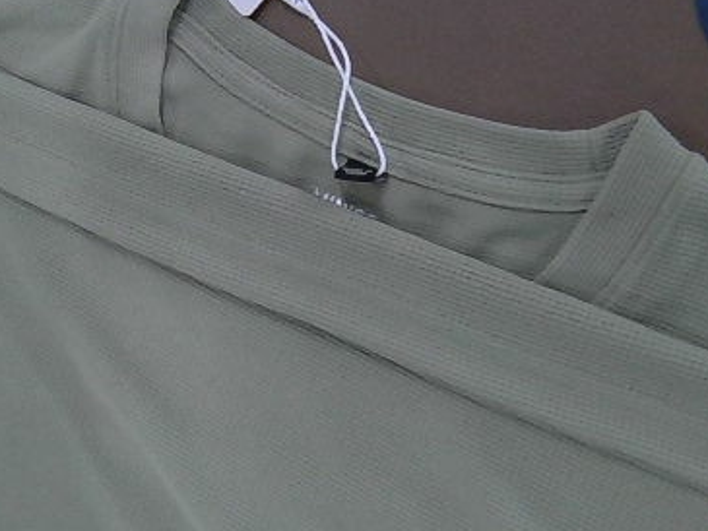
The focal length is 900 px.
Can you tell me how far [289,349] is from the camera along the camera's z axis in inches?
12.95

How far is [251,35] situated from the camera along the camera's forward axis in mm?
321

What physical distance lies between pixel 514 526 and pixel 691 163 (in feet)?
0.440

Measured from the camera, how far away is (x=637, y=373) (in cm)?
29.9

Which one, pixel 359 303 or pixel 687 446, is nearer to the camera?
pixel 687 446

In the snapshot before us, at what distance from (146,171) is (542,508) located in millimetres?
185

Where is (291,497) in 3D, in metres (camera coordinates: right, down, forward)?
(-0.023, 0.086, 0.334)

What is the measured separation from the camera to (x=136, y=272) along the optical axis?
0.340 metres

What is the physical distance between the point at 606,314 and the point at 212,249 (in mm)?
140

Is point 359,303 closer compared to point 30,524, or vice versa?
point 359,303

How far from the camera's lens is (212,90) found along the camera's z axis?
32.7cm

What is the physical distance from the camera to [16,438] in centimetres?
35.7

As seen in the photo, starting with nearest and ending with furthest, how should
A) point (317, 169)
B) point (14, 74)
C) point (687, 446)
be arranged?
point (687, 446), point (317, 169), point (14, 74)

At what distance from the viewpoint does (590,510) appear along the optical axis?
0.310 m

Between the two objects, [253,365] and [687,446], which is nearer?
[687,446]

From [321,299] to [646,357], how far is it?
4.32 inches

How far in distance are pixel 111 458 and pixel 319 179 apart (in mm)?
138

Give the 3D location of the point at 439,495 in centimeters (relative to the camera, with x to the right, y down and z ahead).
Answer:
(3.0, 8.1, 32.0)

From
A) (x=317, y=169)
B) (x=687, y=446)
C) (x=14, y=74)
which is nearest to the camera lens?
(x=687, y=446)

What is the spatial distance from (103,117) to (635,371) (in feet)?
0.682

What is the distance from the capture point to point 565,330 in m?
0.304

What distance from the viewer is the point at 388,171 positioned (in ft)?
1.029

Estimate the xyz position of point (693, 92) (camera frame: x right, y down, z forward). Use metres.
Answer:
(0.105, -0.054, 0.289)
